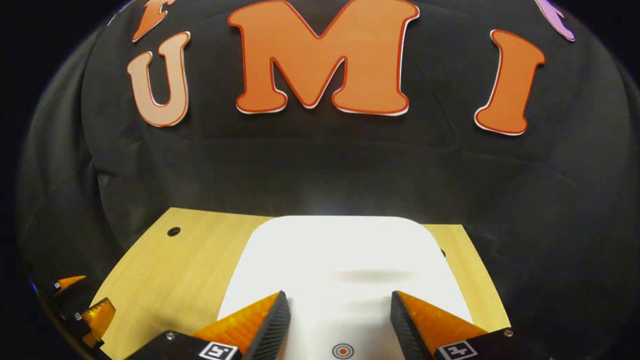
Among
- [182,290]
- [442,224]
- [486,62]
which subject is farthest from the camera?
[442,224]

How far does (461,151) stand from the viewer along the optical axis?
42.2 centimetres

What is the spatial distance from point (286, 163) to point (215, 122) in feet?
0.680

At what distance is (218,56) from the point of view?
0.355 metres

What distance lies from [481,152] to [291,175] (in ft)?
1.523

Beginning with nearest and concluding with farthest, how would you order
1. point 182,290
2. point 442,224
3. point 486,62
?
point 486,62, point 182,290, point 442,224

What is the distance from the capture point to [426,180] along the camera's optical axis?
49.2 cm

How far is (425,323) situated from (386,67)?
0.412m

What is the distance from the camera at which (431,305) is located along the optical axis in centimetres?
10.5

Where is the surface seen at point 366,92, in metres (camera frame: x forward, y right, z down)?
(0.377, 0.083, -0.188)

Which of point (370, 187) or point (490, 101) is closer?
point (490, 101)

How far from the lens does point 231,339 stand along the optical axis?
0.073 m

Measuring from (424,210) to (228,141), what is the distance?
55.1 cm

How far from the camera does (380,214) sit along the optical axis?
58.9 centimetres

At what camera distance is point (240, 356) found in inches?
2.33

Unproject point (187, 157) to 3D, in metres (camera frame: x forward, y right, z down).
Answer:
(0.537, -0.373, -0.081)

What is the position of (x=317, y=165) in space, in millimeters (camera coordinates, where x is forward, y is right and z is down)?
(510, -5, -37)

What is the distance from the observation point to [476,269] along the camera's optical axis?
427 millimetres

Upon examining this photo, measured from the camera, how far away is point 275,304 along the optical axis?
121mm

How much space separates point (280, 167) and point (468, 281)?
573mm

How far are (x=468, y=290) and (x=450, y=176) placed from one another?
0.324m

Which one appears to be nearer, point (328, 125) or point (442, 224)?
point (328, 125)

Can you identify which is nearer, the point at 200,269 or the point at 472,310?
the point at 472,310
